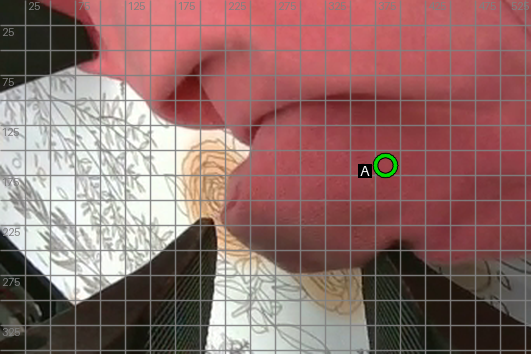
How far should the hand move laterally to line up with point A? Right: 2 cm.
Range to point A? 12 cm.
